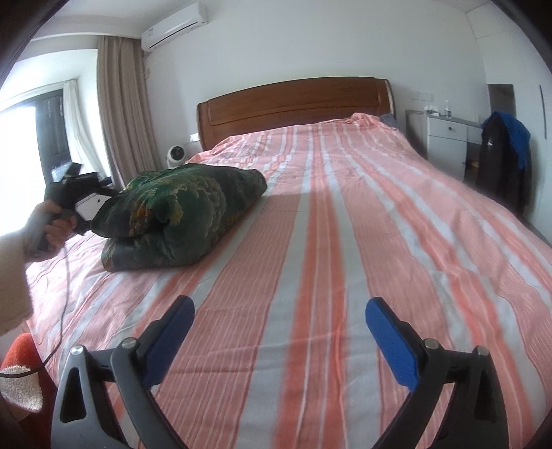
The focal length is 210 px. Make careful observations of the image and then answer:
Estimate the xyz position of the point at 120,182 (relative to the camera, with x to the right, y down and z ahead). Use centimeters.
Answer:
(-166.8, -58.6, 174.9)

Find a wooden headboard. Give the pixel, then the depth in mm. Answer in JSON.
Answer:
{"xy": [293, 103], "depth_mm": 1535}

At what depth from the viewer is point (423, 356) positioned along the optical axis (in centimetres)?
5.6

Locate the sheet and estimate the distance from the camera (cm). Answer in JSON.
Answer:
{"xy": [345, 241], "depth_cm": 32.1}

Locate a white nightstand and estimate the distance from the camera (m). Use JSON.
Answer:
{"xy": [446, 137], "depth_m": 1.185}

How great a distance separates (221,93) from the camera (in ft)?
5.342

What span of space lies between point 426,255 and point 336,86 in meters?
1.768

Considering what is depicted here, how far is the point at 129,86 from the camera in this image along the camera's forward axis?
4.628ft

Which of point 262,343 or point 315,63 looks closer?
point 262,343

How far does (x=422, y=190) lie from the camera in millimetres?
434

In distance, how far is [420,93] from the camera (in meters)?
1.348

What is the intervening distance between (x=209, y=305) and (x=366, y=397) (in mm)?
199

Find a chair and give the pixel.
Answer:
(503, 155)

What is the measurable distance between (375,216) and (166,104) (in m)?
2.361

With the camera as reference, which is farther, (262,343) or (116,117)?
(116,117)

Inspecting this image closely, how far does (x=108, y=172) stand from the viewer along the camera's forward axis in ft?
5.646

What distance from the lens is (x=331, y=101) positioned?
148.4 centimetres

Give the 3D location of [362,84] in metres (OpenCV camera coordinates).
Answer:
(0.734, -1.316, 1.358)

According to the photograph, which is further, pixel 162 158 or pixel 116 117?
pixel 162 158

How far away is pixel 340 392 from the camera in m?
0.131

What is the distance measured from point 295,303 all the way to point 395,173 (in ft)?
1.921
